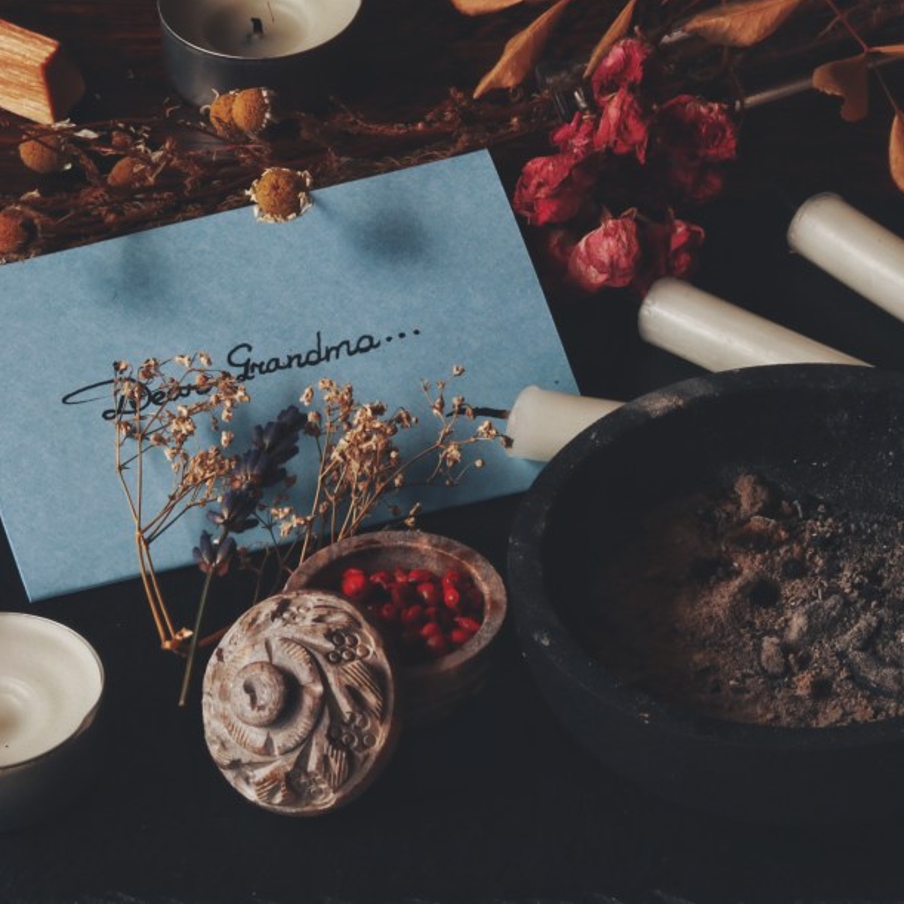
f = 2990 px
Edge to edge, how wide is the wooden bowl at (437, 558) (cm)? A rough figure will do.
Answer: 3 cm
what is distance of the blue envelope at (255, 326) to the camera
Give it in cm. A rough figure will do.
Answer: 57 cm
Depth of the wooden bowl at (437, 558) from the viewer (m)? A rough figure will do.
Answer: 0.53 m
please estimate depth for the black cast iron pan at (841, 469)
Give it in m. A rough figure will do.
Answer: 0.54 m
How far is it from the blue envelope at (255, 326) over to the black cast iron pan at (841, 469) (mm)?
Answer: 118 mm
